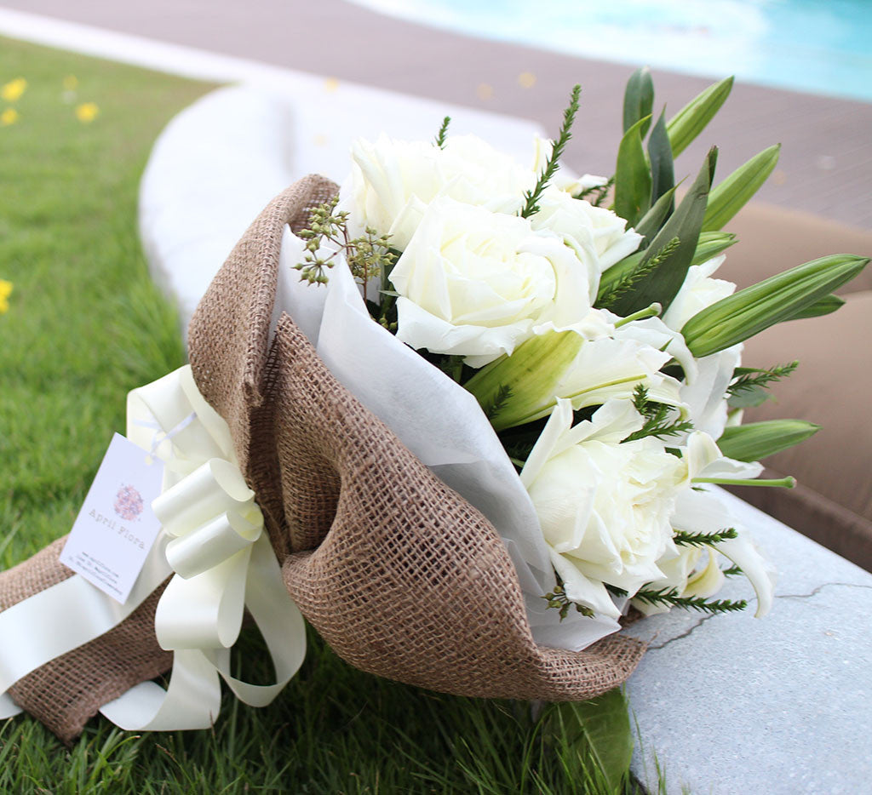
**Question:** I'm curious how wide the lily bud at (x=569, y=375) is.
[A] 44 millimetres
[B] 25 millimetres
**Answer:** [A]

**Question:** So how long's the gift tag at (x=116, y=520)?
[A] 377 millimetres
[B] 53 millimetres
[C] 102 millimetres
[D] 196 millimetres
**Answer:** [C]

**Question:** Quick check: width of the gift tag at (x=116, y=520)?
[A] 301 millimetres
[B] 172 millimetres
[C] 98 millimetres
[D] 56 millimetres
**Answer:** [D]

